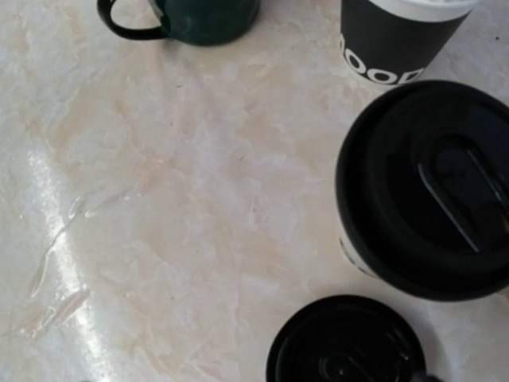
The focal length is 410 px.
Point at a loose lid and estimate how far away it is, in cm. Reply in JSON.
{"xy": [346, 343], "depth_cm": 22.7}
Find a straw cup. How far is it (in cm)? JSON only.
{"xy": [402, 40], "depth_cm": 20.9}
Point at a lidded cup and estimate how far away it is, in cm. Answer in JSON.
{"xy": [425, 187], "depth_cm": 13.6}
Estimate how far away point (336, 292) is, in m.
0.246
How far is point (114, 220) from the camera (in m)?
0.269
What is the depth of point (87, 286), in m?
0.258
